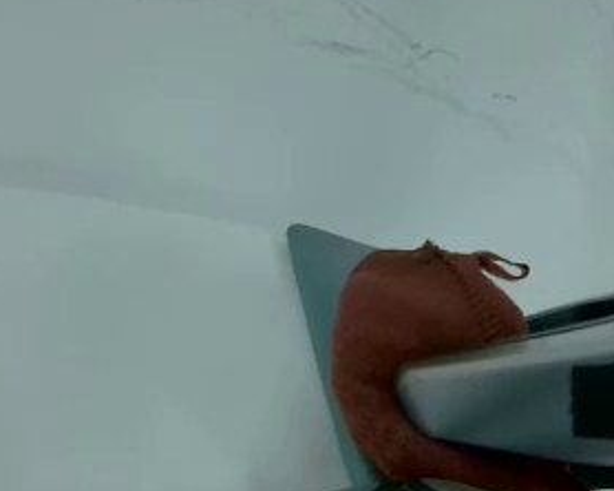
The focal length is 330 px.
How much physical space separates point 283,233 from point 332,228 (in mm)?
44

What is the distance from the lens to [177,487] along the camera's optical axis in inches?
4.10

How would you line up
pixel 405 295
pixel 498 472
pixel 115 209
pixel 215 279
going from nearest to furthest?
pixel 498 472 < pixel 405 295 < pixel 215 279 < pixel 115 209

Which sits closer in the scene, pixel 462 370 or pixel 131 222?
pixel 462 370

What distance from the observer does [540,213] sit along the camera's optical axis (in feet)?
1.062

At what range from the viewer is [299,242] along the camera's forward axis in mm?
242

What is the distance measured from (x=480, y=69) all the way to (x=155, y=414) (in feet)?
1.022

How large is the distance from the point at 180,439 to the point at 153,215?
154 millimetres

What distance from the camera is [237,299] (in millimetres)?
191

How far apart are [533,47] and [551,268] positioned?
0.289 meters

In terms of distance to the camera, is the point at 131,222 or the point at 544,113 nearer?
the point at 131,222

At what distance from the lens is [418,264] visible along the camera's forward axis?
11.8 centimetres

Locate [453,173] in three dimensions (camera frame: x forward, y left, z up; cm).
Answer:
(28.5, -12.8, 7.0)

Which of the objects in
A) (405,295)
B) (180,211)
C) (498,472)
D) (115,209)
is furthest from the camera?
(180,211)

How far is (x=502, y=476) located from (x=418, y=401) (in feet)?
0.119

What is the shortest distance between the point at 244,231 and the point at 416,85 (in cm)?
16.8

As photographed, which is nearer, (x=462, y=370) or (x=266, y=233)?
(x=462, y=370)

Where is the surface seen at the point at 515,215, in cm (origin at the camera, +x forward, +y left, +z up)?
(32.0, -22.2, 4.1)

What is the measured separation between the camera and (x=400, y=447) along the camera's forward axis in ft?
0.298

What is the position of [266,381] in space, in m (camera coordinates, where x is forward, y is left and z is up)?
(0.156, 0.022, -0.064)

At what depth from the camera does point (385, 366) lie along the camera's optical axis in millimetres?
105

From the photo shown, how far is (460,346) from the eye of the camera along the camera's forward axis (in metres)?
0.095

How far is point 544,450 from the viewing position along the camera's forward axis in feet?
0.187
